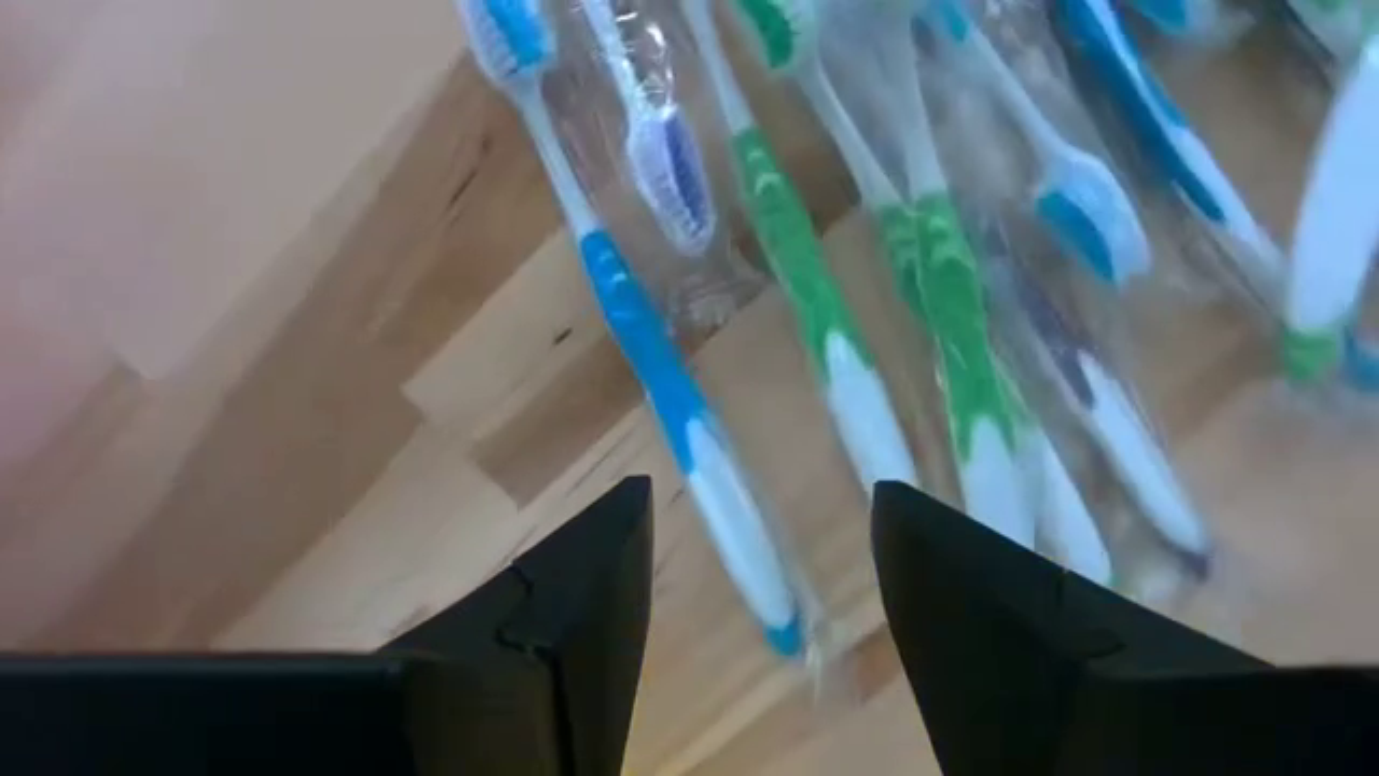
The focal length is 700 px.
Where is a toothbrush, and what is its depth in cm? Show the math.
Pixel: (841, 356)
Edge pixels: (768, 257), (816, 237)
Size in pixels = sqrt((816 - 768)^2 + (257 - 237)^2) = 52 px
Physical size ≈ 1.3 cm
Distance from the camera = focal length * physical size / size in pixels = 700 * 1.3 / 52 = 17.5 cm
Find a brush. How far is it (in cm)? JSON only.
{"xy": [662, 154], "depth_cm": 15.7}
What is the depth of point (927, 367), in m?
0.180
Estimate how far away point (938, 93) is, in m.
0.163
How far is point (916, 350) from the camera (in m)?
0.178
